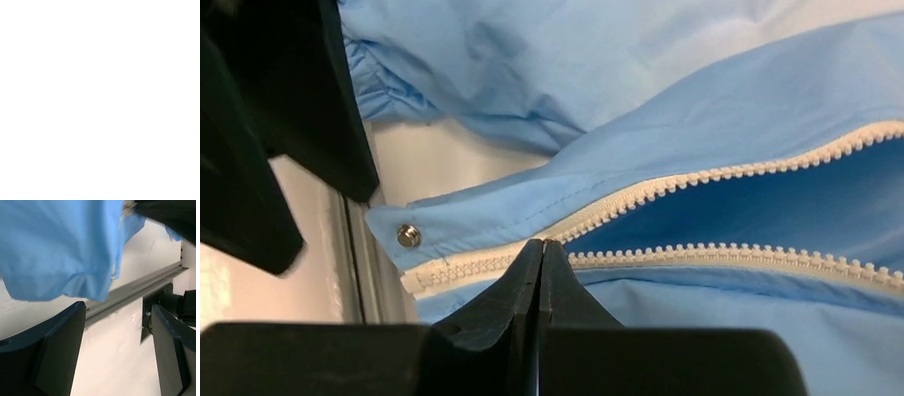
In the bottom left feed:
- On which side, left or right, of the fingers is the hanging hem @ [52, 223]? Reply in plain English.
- From the hand's current position, the hanging hem @ [52, 223] is to the left.
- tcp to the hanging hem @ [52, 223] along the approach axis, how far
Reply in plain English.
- Depth-wise, along the approach, the hanging hem @ [52, 223] lies in front of the fingers by 36 mm.
